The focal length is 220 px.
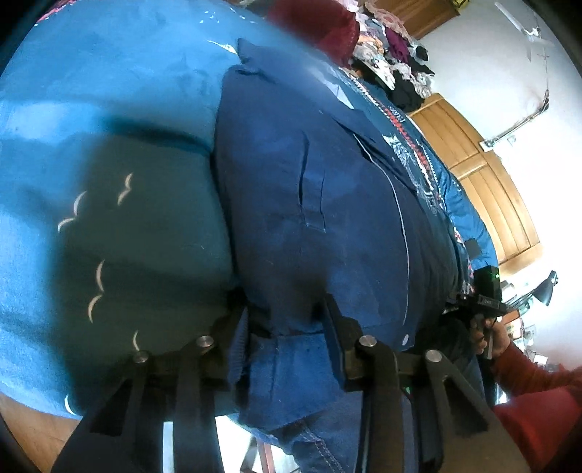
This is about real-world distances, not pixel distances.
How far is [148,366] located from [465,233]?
112.3 cm

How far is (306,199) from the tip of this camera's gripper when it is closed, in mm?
69

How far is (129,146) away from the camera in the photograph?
0.09 meters

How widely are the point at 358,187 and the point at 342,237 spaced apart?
7.2 cm

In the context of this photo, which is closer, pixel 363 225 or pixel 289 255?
pixel 289 255

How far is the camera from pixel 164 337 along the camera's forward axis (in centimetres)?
7.8

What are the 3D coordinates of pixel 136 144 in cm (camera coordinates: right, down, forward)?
(-8.2, -5.3, 9.1)

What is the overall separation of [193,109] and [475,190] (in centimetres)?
158.7

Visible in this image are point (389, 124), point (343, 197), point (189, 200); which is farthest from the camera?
point (389, 124)

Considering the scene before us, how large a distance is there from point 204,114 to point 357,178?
5.88 inches

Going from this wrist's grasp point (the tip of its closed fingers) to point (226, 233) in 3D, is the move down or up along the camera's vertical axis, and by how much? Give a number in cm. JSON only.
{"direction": "up", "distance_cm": 4.0}

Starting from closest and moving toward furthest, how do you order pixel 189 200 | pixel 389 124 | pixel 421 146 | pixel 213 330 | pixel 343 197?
pixel 213 330
pixel 189 200
pixel 343 197
pixel 389 124
pixel 421 146

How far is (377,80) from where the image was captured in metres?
1.31

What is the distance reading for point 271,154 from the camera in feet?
0.50

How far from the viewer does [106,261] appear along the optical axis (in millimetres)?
68

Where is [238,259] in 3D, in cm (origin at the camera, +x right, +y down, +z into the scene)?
(-2.5, 0.8, 10.7)

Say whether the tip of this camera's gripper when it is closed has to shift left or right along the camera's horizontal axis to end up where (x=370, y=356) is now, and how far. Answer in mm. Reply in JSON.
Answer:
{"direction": "right", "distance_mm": 29}

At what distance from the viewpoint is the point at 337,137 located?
235 millimetres

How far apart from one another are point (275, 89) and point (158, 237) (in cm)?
21.8

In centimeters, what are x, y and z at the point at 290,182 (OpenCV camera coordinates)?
(0.1, -4.1, 15.0)

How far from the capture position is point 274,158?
0.15 metres

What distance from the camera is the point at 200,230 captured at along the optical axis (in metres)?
0.10

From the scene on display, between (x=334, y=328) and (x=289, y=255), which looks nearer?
(x=334, y=328)

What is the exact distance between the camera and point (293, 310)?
11.1cm

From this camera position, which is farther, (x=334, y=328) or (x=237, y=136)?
(x=237, y=136)

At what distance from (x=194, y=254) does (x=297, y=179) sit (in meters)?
0.09

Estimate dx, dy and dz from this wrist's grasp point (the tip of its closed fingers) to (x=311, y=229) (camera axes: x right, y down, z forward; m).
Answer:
(0.014, -0.043, 0.011)
